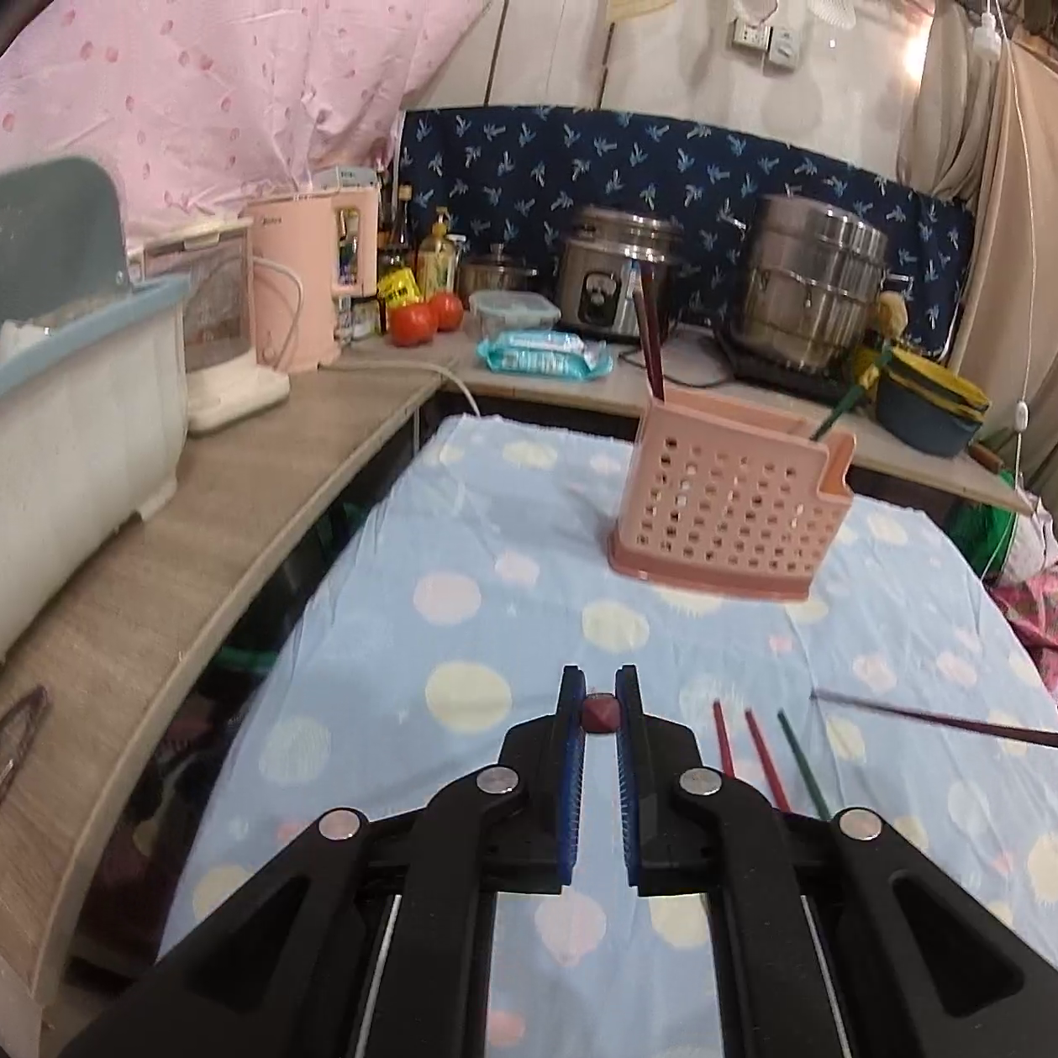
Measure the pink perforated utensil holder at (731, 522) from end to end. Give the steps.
True span: about 15.8 cm
Endpoints: (713, 592), (759, 407)
Span in pixels = sqrt((759 - 713)^2 + (592 - 407)^2) = 191 px
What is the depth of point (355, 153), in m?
0.798
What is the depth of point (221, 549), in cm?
29.1
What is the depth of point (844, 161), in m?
0.869
